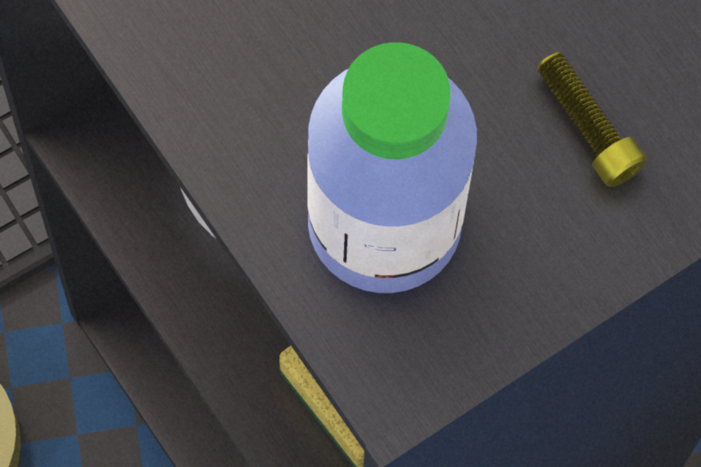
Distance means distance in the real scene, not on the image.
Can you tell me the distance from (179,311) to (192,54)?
0.274 metres

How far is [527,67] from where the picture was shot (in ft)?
2.620

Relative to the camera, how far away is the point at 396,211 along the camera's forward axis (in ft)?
2.308

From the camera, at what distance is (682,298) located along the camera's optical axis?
2.682 ft

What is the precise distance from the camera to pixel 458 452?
0.808 m

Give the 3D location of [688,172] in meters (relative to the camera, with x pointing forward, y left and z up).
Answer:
(0.787, -0.108, 0.019)

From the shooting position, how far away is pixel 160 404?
1.324m

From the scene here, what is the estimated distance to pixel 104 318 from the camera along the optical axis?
4.396 ft

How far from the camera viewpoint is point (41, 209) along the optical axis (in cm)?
118.5

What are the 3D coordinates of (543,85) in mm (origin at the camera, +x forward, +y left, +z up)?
(797, -62, 48)

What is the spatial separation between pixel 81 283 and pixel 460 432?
0.541 m

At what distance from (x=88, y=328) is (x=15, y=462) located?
83mm

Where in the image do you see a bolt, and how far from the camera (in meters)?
[593,123], 0.780 meters

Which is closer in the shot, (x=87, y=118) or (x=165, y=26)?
(x=165, y=26)

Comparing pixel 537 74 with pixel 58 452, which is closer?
pixel 537 74

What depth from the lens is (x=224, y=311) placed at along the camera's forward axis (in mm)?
1056

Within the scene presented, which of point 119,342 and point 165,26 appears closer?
point 165,26

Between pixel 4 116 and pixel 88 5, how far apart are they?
1.900 feet
